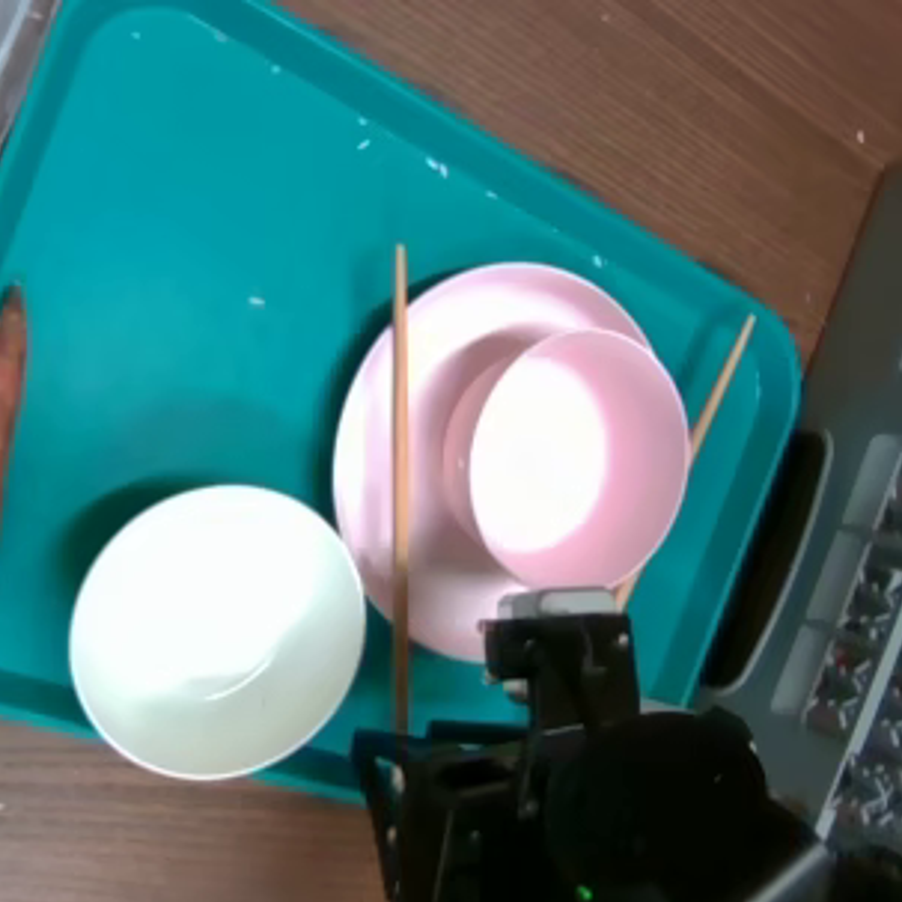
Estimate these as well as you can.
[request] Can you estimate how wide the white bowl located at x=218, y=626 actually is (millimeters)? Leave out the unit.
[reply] 118
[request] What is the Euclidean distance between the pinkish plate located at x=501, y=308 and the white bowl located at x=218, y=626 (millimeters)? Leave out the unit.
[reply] 193
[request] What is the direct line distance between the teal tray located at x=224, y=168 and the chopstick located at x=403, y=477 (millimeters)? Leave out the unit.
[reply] 148
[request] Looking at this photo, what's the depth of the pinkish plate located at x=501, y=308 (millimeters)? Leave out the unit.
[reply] 444
